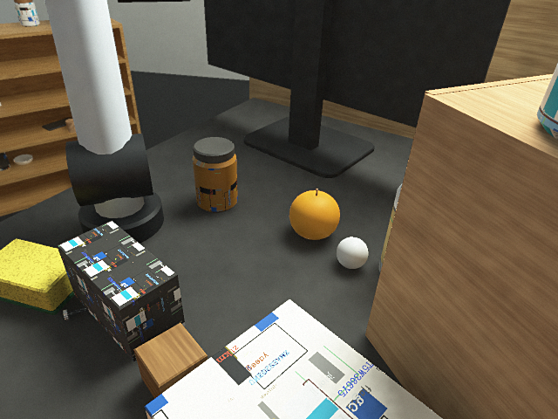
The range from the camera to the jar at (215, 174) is 559 millimetres.
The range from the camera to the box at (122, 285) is 374 millimetres.
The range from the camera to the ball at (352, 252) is 489 millimetres.
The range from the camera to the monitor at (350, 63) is 659 millimetres.
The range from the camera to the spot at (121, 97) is 482 millimetres.
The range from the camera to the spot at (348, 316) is 451 millimetres.
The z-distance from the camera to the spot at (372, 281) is 497 millimetres.
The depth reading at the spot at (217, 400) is 298 millimetres.
